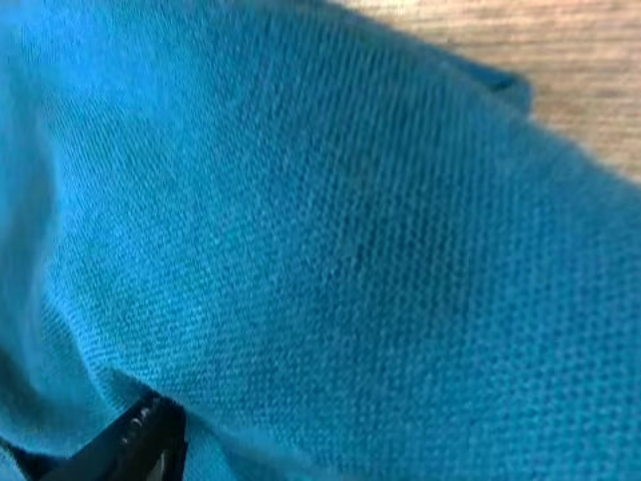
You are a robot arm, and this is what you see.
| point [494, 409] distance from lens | 65 mm. |
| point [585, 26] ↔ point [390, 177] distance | 72 mm. |
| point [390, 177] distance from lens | 74 mm. |
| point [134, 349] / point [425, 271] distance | 55 mm. |
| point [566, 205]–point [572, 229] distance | 4 mm. |
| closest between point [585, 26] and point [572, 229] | Point [572, 229]. |
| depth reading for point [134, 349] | 80 mm. |
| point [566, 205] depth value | 71 mm. |
